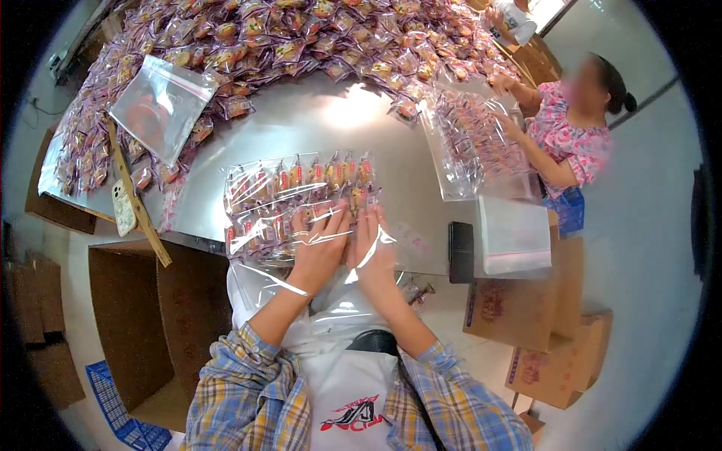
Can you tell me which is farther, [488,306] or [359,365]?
[488,306]

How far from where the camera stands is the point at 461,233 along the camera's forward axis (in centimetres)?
56.2

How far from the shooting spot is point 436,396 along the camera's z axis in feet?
0.77

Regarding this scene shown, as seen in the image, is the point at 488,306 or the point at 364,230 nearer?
the point at 364,230

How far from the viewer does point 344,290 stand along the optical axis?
0.58 meters

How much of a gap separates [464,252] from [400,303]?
26.5 cm

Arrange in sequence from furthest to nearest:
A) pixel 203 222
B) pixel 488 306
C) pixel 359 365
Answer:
pixel 488 306 > pixel 203 222 > pixel 359 365

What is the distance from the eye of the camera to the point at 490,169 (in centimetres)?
58.6

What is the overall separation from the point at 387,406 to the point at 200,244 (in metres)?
1.14

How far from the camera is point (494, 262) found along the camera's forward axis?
0.58 meters

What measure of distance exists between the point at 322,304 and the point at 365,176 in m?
0.38

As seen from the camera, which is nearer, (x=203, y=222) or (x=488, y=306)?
(x=203, y=222)

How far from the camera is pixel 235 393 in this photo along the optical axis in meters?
0.22

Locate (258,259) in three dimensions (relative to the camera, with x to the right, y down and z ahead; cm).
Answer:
(-20.7, 7.7, 45.4)

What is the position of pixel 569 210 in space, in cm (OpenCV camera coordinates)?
(190.1, -11.7, 140.1)

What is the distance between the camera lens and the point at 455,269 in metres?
0.55

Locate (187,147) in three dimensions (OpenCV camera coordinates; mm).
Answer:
(-440, -199, 463)

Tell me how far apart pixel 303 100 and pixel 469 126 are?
1.704 ft

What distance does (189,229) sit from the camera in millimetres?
451

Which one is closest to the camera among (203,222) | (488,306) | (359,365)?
(359,365)

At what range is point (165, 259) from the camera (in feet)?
1.30

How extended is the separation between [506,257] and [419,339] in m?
0.41

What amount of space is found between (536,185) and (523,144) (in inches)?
7.76
